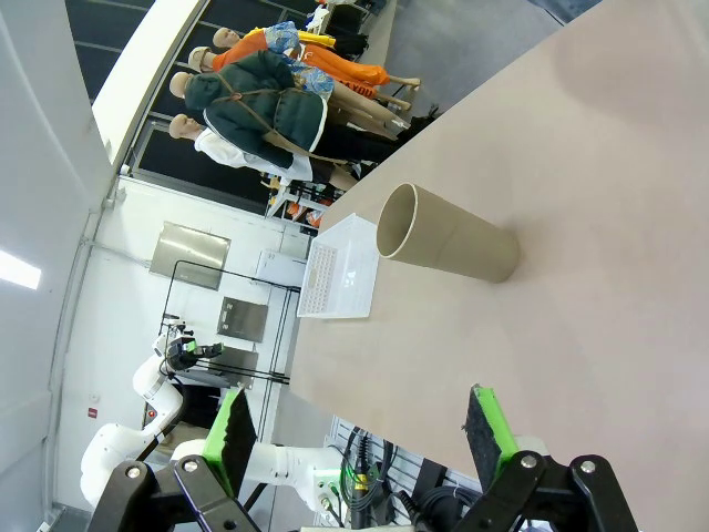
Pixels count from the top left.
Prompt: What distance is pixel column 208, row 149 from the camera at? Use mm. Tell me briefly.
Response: From where the picture was taken, pixel column 208, row 149 is about 2278mm away.

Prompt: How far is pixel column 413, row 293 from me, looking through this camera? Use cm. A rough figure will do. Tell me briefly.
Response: Pixel column 413, row 293 sits 67cm from the camera.

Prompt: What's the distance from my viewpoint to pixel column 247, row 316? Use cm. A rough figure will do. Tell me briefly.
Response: Pixel column 247, row 316 is at a depth of 427cm.

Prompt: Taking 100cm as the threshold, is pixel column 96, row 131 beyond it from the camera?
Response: yep

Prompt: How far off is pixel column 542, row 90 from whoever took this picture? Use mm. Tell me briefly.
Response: Pixel column 542, row 90 sits 470mm from the camera.

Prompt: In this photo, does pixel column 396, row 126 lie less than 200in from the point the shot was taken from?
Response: yep

